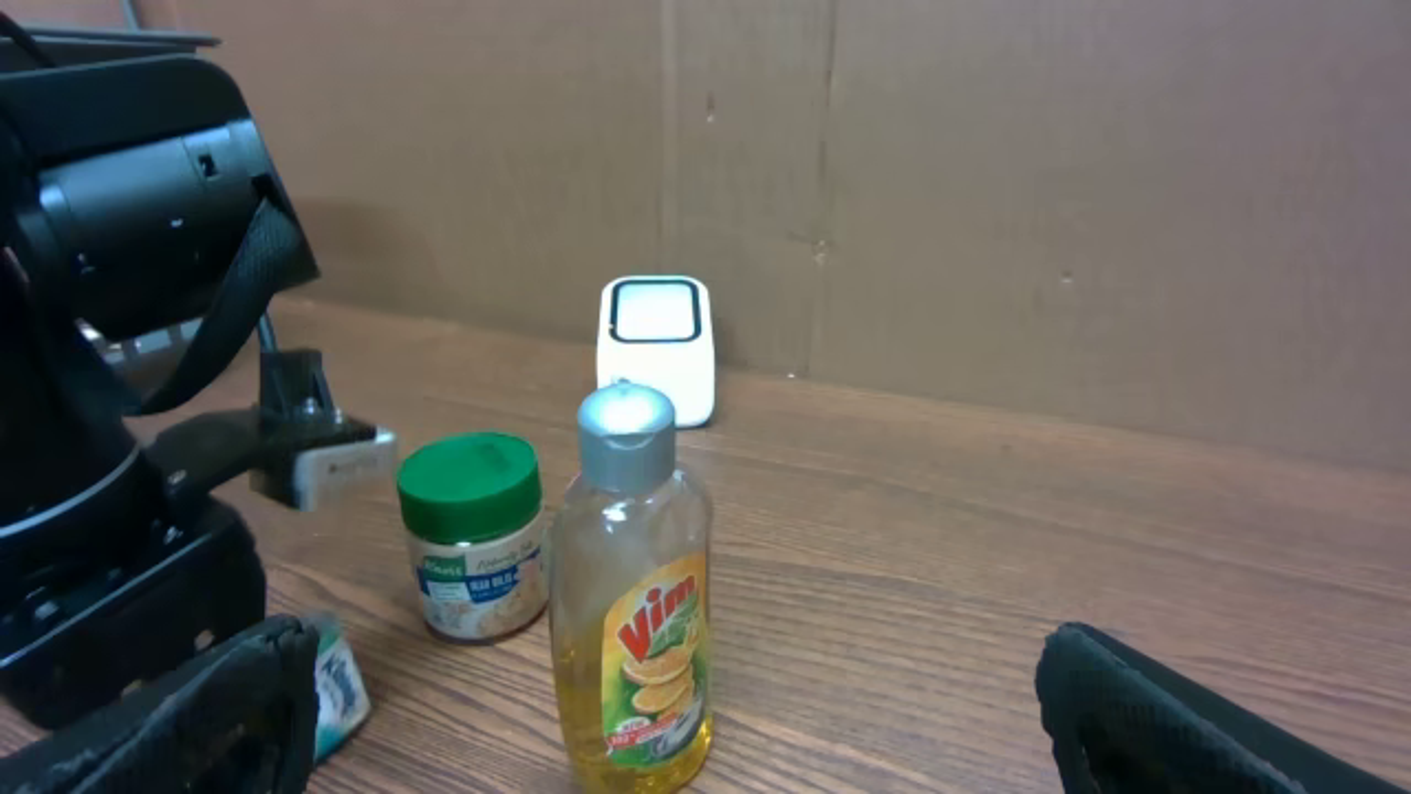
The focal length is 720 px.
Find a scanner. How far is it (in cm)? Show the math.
Location: (658, 342)
Opposite edges: (596, 351), (715, 351)
Size in the image = 715 - 596 = 119 px
Actual size ≈ 9.1 cm
Depth = focal length × actual size / size in the image = 720 × 9.1 / 119 = 55.1 cm
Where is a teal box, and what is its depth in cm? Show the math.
Location: (334, 684)
Opposite edges: (341, 629), (341, 744)
Size in the image = 744 - 629 = 115 px
Actual size ≈ 4.6 cm
Depth = focal length × actual size / size in the image = 720 × 4.6 / 115 = 28.8 cm
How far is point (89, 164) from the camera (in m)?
0.178
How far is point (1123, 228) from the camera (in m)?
0.511
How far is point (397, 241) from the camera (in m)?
0.801
